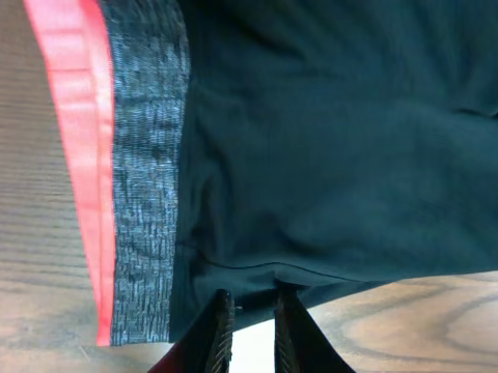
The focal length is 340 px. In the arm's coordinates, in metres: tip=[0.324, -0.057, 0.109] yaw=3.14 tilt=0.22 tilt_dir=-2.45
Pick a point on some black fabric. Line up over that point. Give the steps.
Black fabric: pixel (379, 150)
Going straight down, the gripper lands at: (215, 183)
Offset right in the image ≈ 0.105 m
Offset up in the image ≈ 0.017 m
Image right, in the arm's axes = (cos(yaw), sin(yaw)) = (cos(3.14), sin(3.14)) = (-1.000, 0.002)
Image up, in the arm's axes = (-sin(yaw), cos(yaw)) = (-0.002, -1.000)
Move = offset right × image right + offset up × image up = 0.105 × (-1.000, 0.002) + 0.017 × (-0.002, -1.000) = (-0.105, -0.017) m
New position = tip + move = (0.324, -0.057) + (-0.105, -0.017) = (0.219, -0.074) m
Distance to move = √((-0.105)² + (-0.017)²) = 0.106 m
Already lined up (within 0.02 m)? 0.106 ≥ 0.02, so no
